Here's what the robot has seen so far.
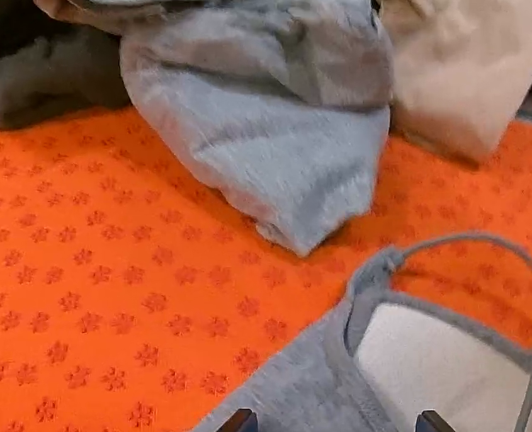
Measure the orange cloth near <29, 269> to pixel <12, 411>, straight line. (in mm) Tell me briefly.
I get 81 mm.

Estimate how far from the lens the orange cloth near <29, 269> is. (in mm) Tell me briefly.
About 233 mm.

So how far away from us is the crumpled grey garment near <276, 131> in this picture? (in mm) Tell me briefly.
Roughly 253 mm from the viewpoint.

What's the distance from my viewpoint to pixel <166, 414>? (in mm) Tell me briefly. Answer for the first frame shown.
That's 180 mm.

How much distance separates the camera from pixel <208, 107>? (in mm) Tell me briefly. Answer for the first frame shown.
It's about 255 mm away.

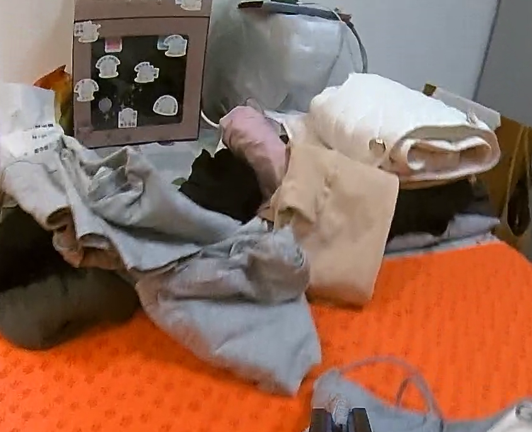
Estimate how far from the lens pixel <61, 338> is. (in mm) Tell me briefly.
Its depth is about 433 mm.

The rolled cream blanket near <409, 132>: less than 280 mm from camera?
No

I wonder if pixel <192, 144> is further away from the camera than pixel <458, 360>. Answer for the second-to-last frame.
Yes

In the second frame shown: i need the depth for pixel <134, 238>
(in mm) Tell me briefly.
Looks like 387 mm.

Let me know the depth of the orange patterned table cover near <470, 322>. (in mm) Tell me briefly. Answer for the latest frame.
Depth: 517 mm.

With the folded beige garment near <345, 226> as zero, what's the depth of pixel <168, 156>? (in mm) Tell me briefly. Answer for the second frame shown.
391 mm more distance.

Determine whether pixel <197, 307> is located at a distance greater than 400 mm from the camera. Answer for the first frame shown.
No

